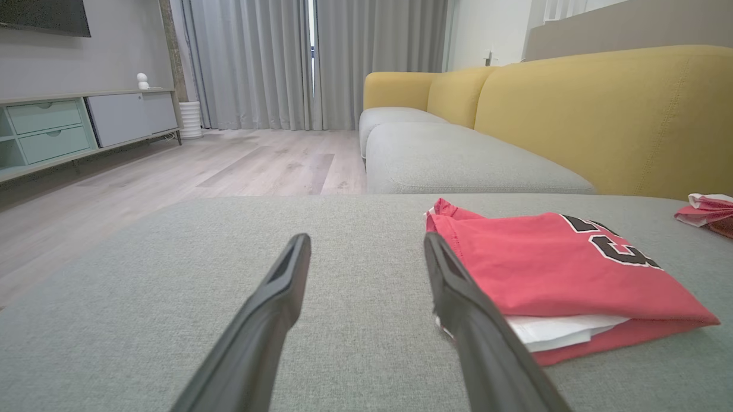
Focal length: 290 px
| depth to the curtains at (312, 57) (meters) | 3.48 |
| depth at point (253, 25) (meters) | 3.32 |
